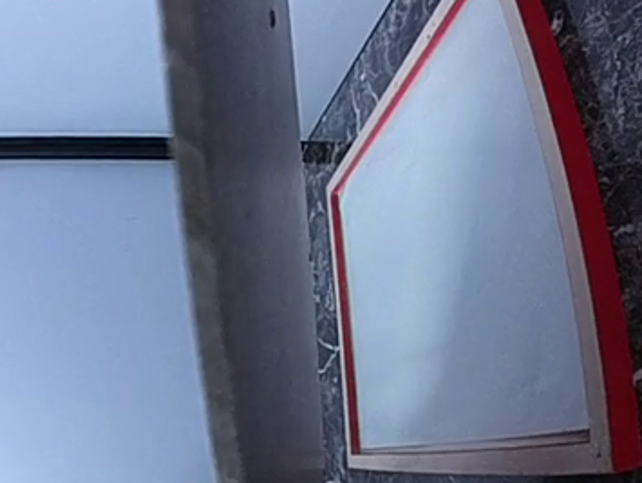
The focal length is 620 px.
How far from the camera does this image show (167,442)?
88.1cm

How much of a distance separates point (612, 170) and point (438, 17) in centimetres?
21.1

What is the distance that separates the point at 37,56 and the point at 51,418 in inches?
20.74

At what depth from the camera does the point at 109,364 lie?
0.89 metres

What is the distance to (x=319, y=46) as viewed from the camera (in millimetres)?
728

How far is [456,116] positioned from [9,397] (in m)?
0.76

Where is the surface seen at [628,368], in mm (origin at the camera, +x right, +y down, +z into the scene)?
(153, 62, 278)

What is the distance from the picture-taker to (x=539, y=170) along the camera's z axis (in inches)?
13.70

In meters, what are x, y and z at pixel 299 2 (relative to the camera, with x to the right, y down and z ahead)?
(-0.020, -0.260, 0.641)

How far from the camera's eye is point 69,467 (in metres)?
0.83

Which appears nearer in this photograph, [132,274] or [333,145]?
[333,145]

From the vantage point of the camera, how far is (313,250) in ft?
2.92

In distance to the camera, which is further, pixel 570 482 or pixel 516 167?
pixel 516 167

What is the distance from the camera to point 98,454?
0.85 meters

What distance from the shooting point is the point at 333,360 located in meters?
0.78

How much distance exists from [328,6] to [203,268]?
0.64 meters

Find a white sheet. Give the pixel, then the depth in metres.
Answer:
[458,255], 0.453 metres

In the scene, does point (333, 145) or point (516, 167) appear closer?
point (516, 167)
